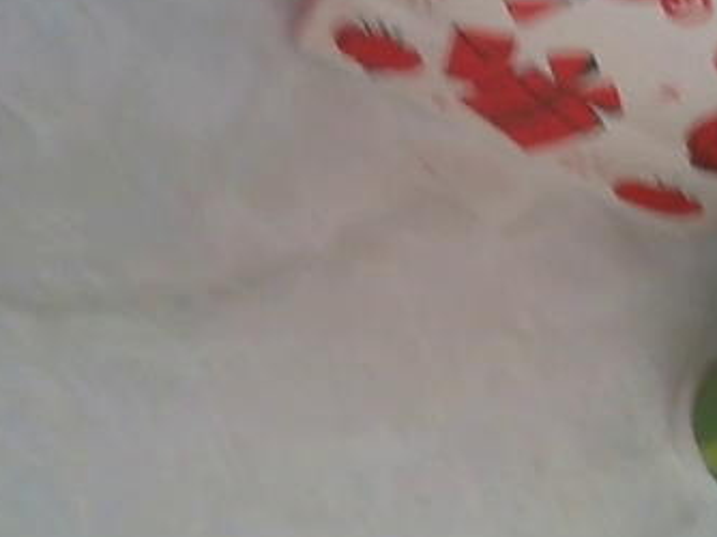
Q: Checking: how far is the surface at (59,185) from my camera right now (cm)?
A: ~29.8 centimetres
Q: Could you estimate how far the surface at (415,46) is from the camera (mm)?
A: ~334 millimetres
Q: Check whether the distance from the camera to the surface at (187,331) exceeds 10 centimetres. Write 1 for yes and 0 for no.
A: 1
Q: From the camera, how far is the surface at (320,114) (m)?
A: ~0.353 metres
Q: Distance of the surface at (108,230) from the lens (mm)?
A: ~299 millimetres
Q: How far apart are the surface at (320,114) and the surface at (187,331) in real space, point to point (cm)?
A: ~11.2 centimetres
